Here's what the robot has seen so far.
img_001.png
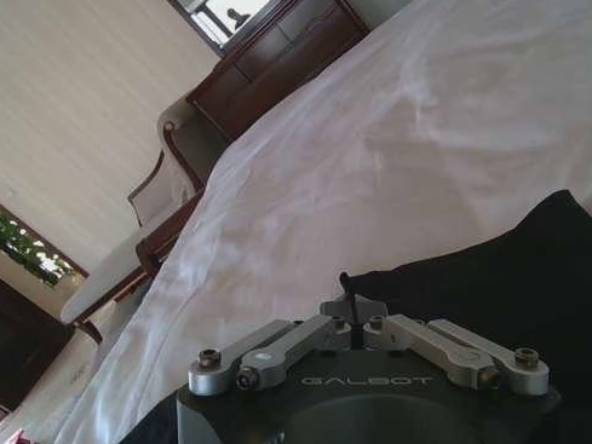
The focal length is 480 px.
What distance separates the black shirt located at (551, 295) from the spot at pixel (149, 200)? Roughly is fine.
~3.8 m.

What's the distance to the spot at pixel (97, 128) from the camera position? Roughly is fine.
~3.8 m.

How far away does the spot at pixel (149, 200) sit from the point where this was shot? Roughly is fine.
~3.9 m.

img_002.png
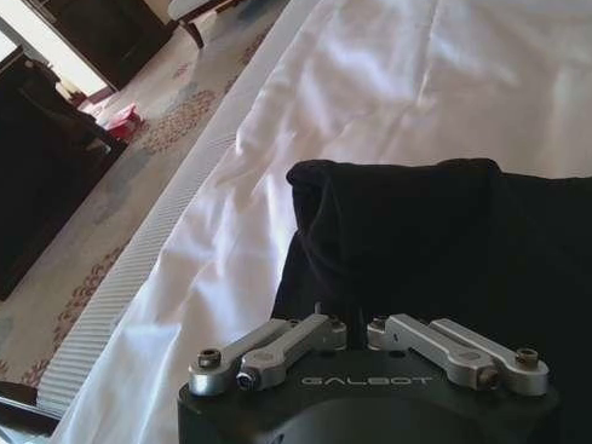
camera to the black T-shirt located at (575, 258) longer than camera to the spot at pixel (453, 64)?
No.

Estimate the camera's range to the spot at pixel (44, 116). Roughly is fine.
~3.0 m.

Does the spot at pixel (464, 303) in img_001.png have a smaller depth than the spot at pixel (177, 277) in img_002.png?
Yes.

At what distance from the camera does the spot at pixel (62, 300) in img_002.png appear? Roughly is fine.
~2.2 m.

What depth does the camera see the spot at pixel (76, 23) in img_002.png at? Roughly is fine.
~4.3 m.

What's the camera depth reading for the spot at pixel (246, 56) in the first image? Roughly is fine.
~2.9 m.

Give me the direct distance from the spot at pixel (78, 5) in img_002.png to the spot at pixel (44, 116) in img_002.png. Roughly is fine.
~1.9 m.

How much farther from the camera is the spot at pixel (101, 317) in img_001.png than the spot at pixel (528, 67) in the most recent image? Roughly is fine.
3.9 m.

